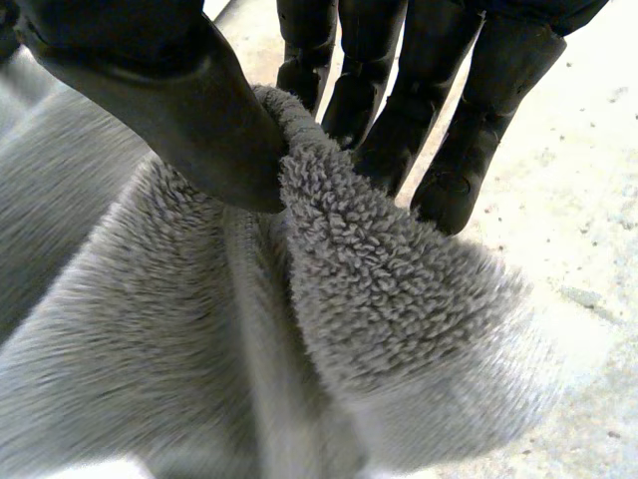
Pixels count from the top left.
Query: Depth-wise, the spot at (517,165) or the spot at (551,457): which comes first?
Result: The spot at (551,457)
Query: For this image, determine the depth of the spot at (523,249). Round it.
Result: 0.54 metres
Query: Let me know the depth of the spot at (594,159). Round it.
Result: 0.54 metres
